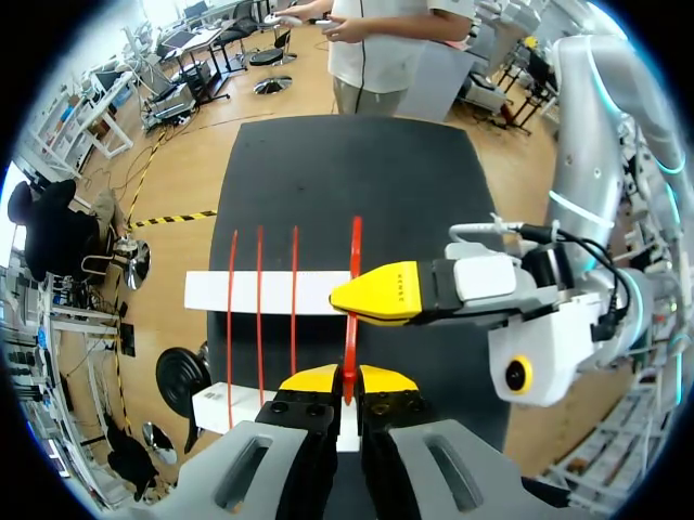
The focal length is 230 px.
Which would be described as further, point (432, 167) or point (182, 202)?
point (182, 202)

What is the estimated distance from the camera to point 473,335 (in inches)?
17.02

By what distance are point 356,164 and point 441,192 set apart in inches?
8.48

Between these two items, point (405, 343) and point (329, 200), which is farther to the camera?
point (329, 200)

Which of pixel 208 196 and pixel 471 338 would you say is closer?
pixel 471 338

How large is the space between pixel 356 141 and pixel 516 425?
2.013 metres

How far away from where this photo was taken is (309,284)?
325 mm

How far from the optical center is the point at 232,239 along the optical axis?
441 mm

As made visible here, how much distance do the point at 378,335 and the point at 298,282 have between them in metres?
0.193

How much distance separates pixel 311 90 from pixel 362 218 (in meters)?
1.910

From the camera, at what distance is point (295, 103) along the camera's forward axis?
5.041 feet

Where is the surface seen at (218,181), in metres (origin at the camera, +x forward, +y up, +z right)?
(1.314, 0.599, -0.924)

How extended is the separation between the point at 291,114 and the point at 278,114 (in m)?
0.112

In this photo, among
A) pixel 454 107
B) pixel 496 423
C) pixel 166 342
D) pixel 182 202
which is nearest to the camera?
pixel 496 423

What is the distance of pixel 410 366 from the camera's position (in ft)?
1.349

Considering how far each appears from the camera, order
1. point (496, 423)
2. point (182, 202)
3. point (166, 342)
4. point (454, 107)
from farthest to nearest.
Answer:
point (454, 107)
point (182, 202)
point (166, 342)
point (496, 423)

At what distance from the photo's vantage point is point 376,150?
517 mm

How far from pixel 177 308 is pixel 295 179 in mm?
1236

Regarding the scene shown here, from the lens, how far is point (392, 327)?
0.426m

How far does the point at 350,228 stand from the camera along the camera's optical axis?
46.5 centimetres

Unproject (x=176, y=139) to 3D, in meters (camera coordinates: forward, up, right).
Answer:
(1.391, 1.187, -1.619)

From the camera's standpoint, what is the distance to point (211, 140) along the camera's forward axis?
139.4cm

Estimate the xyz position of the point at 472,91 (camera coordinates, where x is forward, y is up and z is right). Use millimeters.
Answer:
(1425, 1627, 1104)
